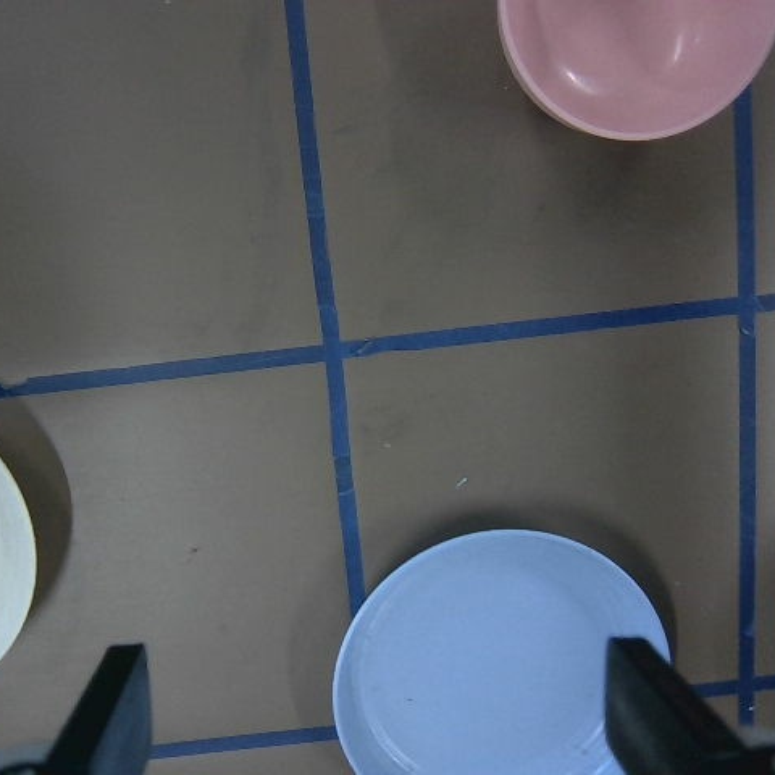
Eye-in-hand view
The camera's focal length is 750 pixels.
1. The pink plate at (620, 68) is the target. How far do I shift sideways and vertically to align?
1) 150 millimetres to the left, then 206 millimetres down
2) 150 millimetres to the left, then 206 millimetres up
3) 150 millimetres to the right, then 206 millimetres up
4) 150 millimetres to the right, then 206 millimetres down
3
